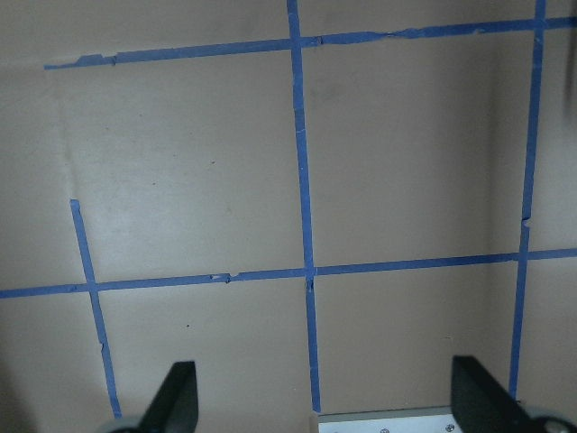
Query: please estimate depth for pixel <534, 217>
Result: The distance between the camera and pixel <534, 217> comes out to 452 mm.
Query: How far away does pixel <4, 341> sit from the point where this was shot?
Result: The image puts pixel <4, 341> at a depth of 491 mm.
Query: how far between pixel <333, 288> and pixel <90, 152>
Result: The 3D distance between pixel <333, 288> and pixel <90, 152> comes to 297 mm.
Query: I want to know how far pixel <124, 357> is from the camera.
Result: In this image, the depth of pixel <124, 357> is roughly 496 mm.
